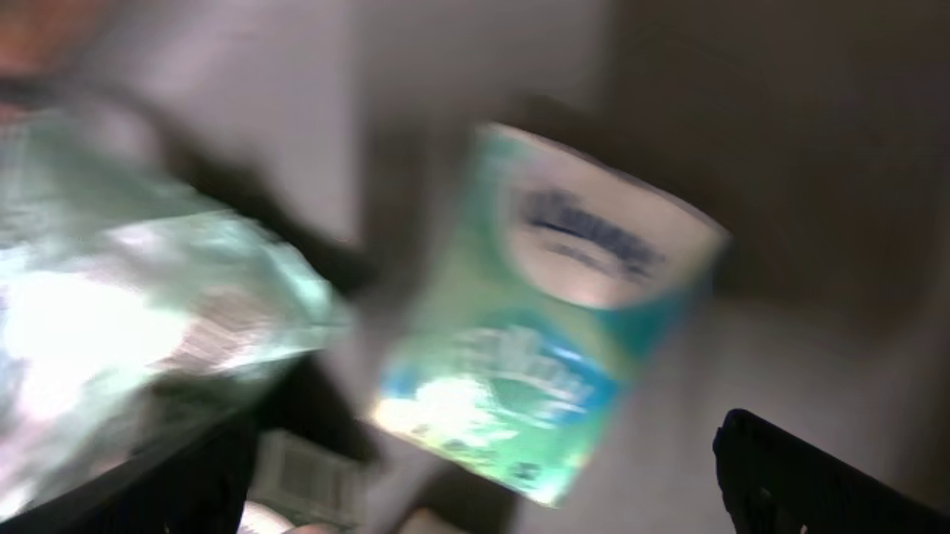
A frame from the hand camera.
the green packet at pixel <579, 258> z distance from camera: 0.10 m
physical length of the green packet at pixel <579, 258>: 0.07 m
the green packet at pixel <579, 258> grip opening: 0.05 m
